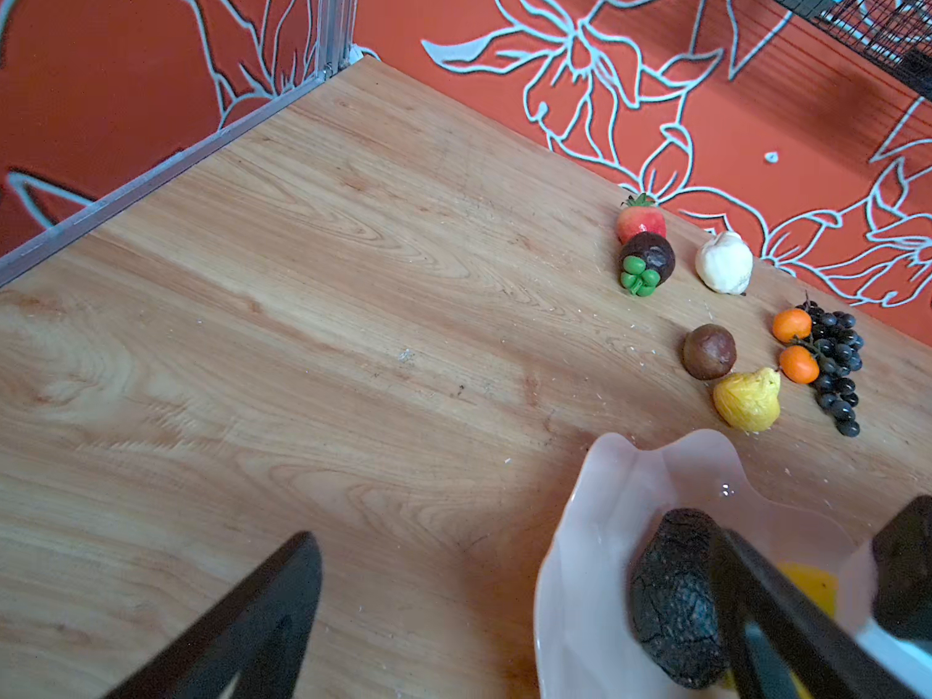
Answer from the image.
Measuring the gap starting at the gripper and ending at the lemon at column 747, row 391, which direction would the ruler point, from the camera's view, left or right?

right

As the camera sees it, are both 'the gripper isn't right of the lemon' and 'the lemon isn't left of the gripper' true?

yes

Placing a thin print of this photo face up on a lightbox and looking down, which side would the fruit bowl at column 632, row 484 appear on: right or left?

right

